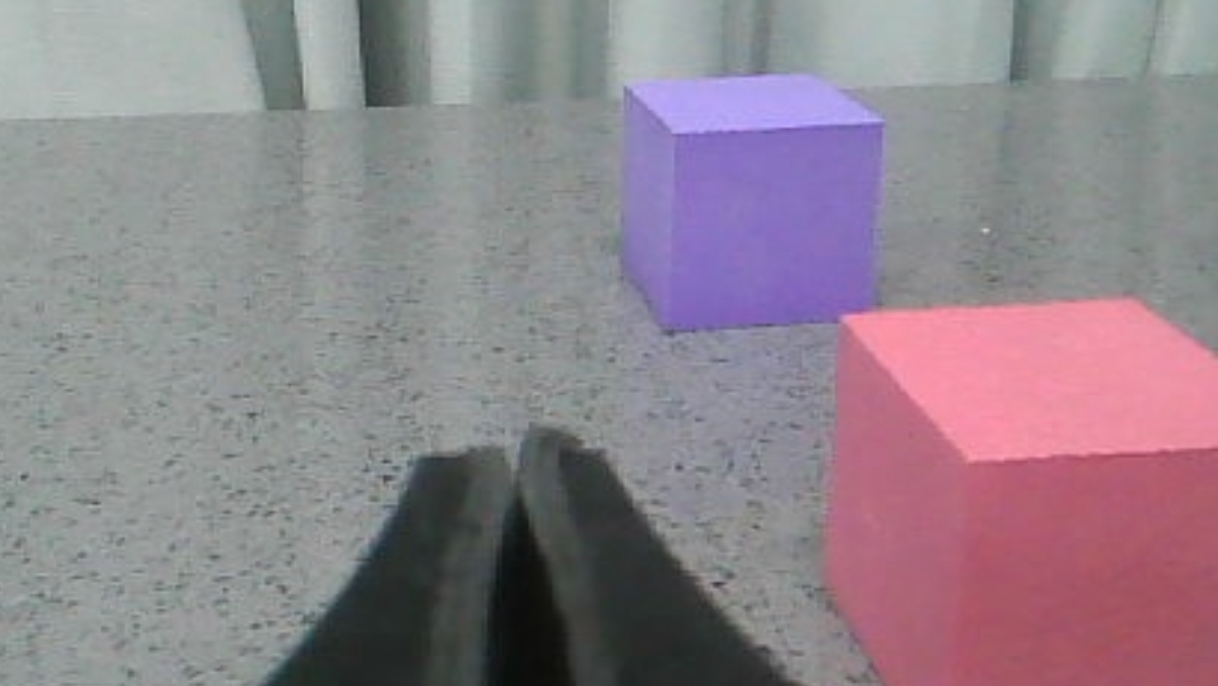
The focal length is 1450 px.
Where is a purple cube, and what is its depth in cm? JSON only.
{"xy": [753, 173], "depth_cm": 40.1}
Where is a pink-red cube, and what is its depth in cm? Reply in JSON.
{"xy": [1070, 530], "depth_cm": 22.9}
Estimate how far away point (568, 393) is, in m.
0.378
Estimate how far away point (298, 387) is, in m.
0.383
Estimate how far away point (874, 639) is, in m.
0.267
